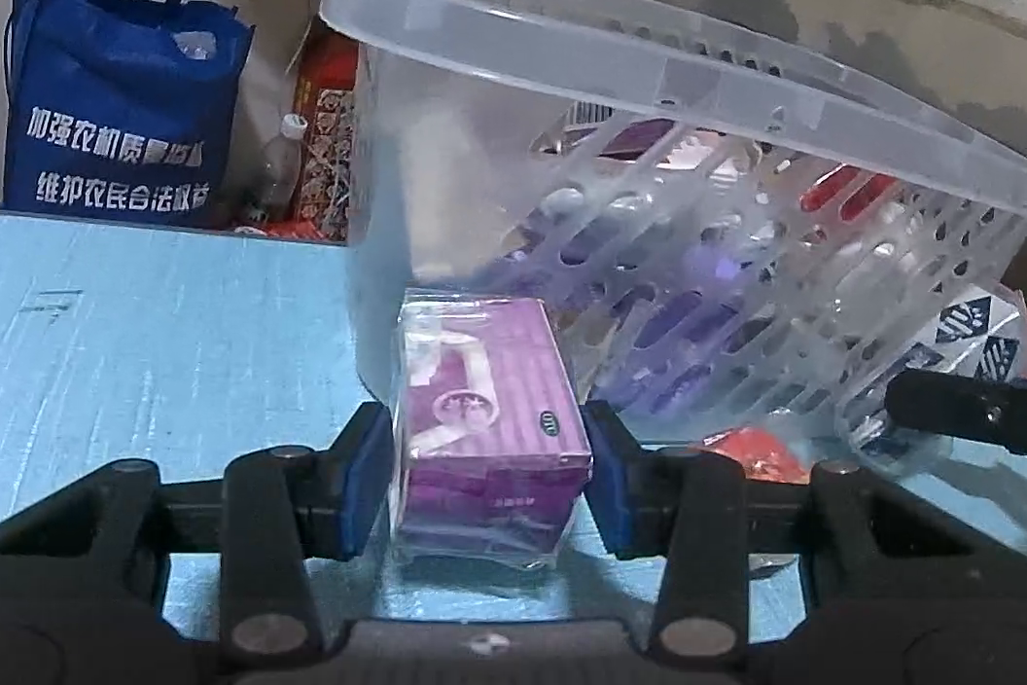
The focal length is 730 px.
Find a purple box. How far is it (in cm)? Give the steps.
Pixel: (488, 421)
Edge pixels: (395, 430), (586, 436)
Span in pixels = √((586 - 395)² + (436 - 430)²) = 191 px
True span ≈ 3.7 cm
Depth = focal length × true span / span in pixels = 730 × 3.7 / 191 = 14.1 cm
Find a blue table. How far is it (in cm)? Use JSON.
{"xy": [46, 343], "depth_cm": 20.8}
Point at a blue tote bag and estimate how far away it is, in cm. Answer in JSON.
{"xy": [119, 110], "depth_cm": 64.4}
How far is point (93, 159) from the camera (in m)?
0.646
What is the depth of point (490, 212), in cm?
18.4
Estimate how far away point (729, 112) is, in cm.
16.6
